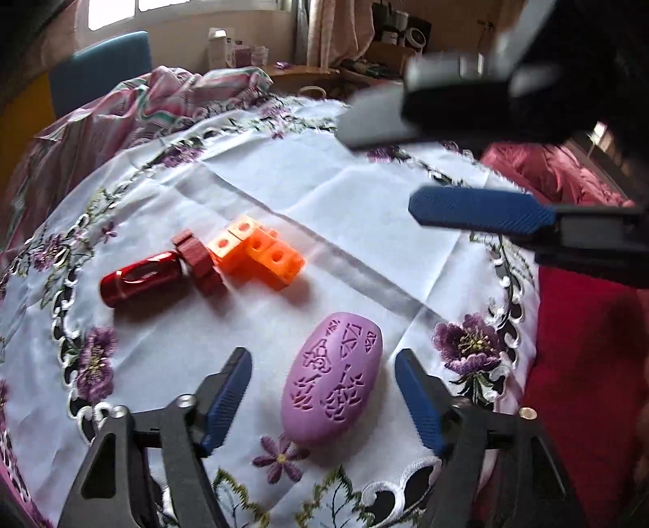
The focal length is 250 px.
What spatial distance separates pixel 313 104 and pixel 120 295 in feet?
1.663

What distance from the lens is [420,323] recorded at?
157 millimetres

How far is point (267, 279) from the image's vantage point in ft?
0.573

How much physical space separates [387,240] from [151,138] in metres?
0.435

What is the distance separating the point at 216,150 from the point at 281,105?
23.8 cm

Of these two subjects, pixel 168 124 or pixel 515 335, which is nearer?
pixel 515 335

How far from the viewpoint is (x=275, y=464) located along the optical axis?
0.339ft

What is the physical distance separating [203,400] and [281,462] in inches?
2.50

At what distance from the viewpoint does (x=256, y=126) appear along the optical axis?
0.341m

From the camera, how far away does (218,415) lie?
0.235 feet

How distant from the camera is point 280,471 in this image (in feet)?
0.331

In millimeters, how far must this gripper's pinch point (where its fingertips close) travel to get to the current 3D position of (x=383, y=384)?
43

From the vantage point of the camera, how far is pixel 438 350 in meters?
0.145

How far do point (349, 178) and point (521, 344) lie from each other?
241 millimetres

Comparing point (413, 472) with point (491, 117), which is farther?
point (413, 472)

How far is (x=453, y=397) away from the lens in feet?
0.248

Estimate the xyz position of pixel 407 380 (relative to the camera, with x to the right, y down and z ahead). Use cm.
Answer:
(3.7, 4.2, 9.8)

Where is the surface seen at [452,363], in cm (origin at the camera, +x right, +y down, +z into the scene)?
(8.4, 5.1, 13.9)

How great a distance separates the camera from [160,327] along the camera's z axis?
14.4 cm

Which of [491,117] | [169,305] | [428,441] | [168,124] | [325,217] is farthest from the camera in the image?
[168,124]

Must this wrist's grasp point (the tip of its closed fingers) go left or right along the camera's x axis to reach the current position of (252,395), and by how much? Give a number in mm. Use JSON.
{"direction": "left", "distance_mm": 39}

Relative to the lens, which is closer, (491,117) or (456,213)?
(491,117)

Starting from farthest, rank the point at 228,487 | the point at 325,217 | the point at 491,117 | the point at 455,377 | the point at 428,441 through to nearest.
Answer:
the point at 325,217, the point at 455,377, the point at 228,487, the point at 428,441, the point at 491,117

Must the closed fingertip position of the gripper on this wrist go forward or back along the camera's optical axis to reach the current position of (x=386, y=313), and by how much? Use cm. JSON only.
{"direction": "forward", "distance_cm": 3.2}

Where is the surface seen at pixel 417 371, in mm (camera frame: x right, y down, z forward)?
(40, 37, 95)

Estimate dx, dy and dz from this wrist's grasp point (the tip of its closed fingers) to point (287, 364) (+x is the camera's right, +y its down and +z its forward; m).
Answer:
(-0.020, 0.012, 0.009)

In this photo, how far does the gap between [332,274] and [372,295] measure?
0.107ft
